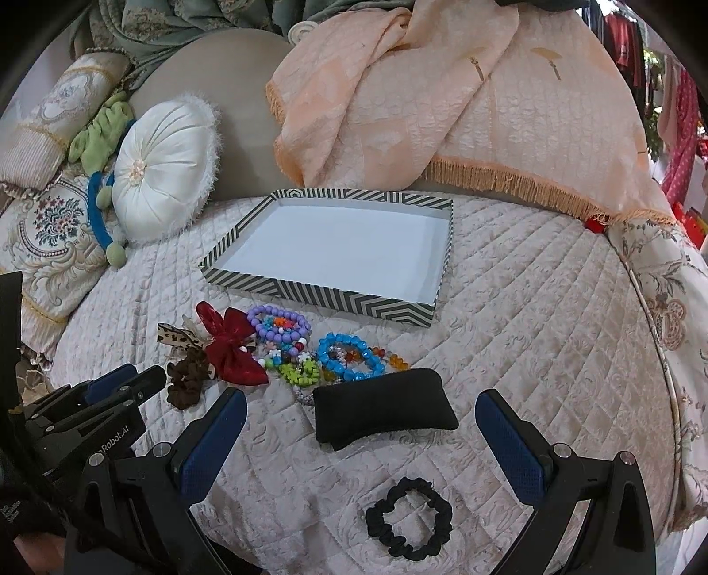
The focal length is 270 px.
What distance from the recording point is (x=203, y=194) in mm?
474

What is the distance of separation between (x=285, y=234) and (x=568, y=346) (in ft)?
1.417

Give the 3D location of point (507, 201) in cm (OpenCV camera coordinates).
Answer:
(29.5, -22.0, 44.1)

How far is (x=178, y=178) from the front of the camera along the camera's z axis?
437mm

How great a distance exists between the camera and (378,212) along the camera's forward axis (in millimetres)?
431

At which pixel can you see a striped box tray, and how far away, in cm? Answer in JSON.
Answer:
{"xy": [310, 292], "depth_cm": 29.6}

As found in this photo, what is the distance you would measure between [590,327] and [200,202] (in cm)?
71.6

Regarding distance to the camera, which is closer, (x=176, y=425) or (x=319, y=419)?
(x=319, y=419)

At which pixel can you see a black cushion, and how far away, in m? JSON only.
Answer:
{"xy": [383, 409], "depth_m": 0.190}

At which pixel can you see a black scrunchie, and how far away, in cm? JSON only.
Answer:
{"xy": [409, 522], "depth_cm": 15.9}

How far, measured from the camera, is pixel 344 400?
19.7 centimetres

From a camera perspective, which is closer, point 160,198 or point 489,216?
point 489,216

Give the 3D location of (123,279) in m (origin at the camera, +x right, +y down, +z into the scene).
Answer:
(-0.521, -0.077, 0.444)

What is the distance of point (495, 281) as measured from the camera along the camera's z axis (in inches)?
12.28

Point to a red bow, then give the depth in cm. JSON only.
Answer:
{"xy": [235, 350], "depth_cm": 24.5}

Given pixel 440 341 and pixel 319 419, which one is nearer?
pixel 319 419

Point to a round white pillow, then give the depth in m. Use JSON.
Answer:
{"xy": [164, 173], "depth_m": 0.425}

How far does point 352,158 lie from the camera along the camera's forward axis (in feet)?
1.526

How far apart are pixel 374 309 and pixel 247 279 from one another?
0.541 ft

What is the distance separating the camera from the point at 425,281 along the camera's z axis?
0.319 m

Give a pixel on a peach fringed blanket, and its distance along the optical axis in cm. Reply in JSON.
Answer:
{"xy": [443, 102], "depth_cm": 33.6}

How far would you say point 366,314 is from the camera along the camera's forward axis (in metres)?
0.292

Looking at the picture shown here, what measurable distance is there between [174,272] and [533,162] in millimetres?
688
